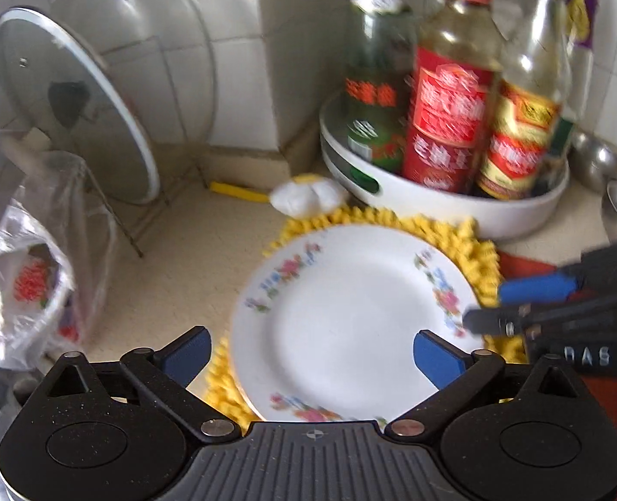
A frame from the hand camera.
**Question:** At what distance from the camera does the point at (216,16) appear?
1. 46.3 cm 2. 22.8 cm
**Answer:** 2. 22.8 cm

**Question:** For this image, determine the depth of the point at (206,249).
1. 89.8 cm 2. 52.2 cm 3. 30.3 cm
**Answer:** 3. 30.3 cm

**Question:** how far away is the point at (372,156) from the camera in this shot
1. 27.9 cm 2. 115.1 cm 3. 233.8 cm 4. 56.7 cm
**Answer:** 1. 27.9 cm

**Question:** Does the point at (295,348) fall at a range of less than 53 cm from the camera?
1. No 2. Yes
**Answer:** 2. Yes

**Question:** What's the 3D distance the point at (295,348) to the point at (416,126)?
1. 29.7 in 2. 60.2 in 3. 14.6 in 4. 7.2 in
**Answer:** 4. 7.2 in

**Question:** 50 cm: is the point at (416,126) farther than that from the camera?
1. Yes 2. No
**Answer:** 2. No

